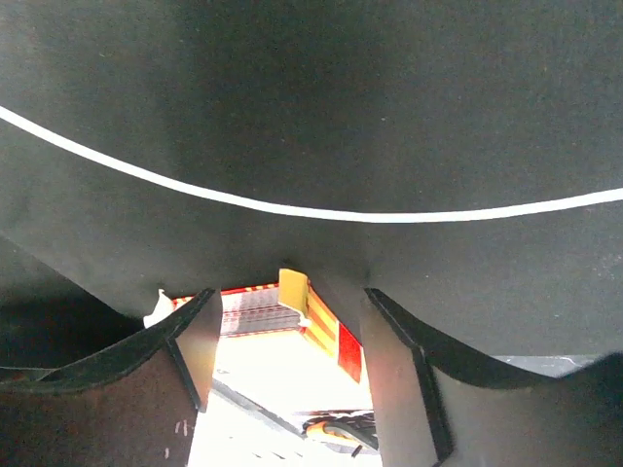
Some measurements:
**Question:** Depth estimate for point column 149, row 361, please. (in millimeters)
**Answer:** about 78 mm

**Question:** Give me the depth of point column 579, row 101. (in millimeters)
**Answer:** about 89 mm

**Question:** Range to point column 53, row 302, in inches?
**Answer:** about 8.2 in

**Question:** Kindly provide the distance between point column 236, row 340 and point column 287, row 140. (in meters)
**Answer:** about 0.083 m

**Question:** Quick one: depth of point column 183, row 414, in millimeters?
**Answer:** about 93 mm

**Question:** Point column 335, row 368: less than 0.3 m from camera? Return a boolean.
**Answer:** true

